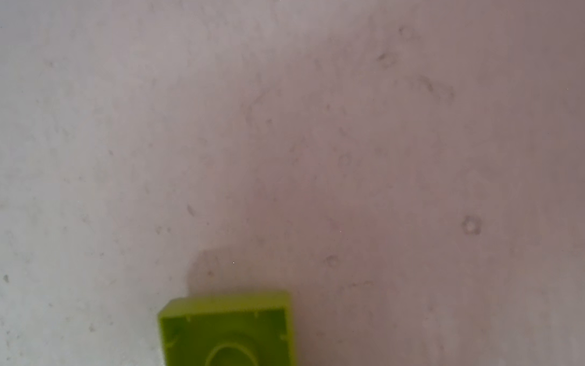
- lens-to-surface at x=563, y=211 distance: 9.0 cm
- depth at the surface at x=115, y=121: 9.1 cm
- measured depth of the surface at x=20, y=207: 9.3 cm
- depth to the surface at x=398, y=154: 9.0 cm
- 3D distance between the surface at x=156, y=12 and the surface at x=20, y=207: 6.1 cm
